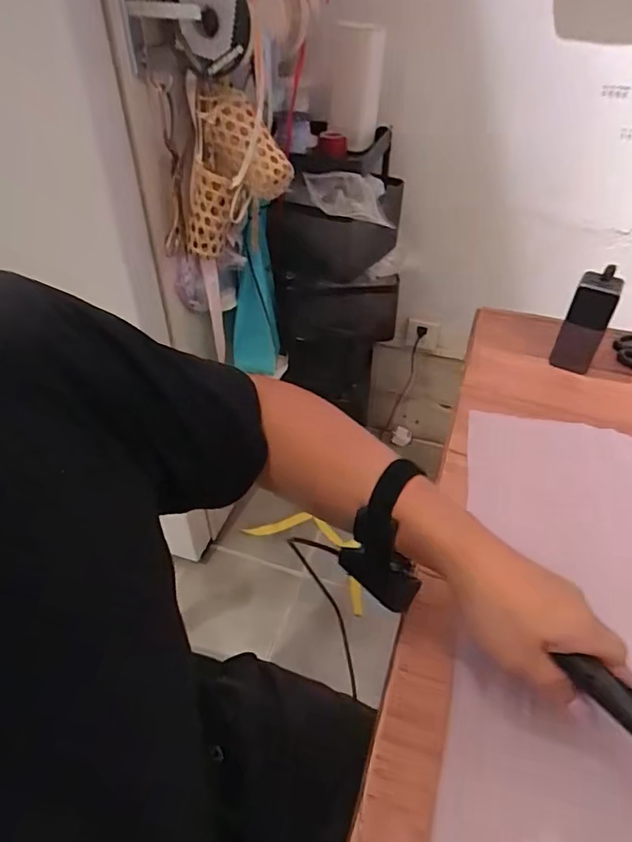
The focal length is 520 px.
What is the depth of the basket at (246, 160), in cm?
84.2
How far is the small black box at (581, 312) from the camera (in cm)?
72.1
